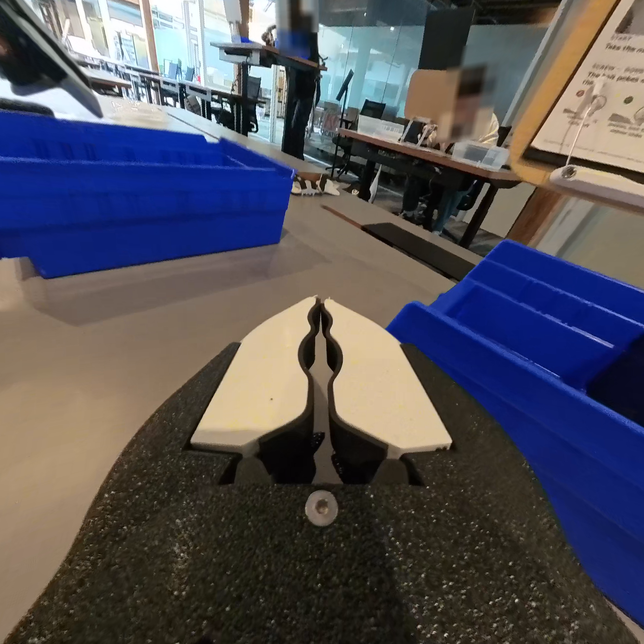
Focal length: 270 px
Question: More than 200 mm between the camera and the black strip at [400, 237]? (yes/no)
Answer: yes

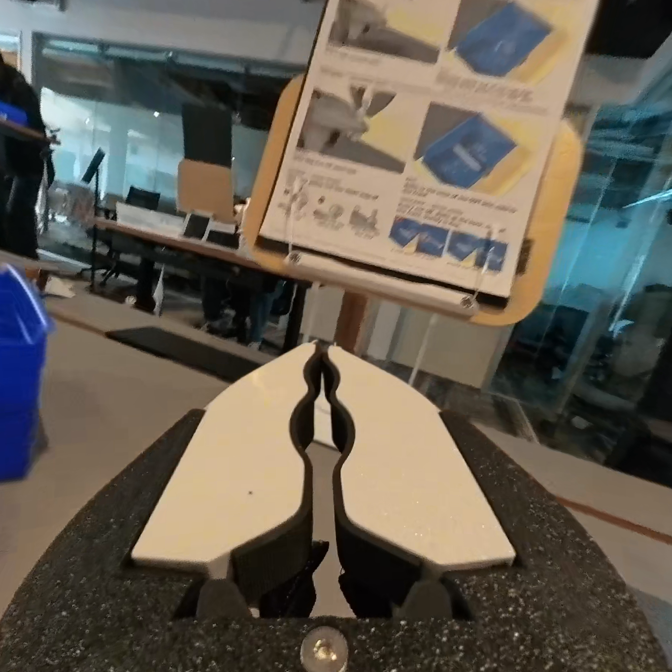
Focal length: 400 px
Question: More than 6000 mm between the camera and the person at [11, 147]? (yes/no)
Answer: no

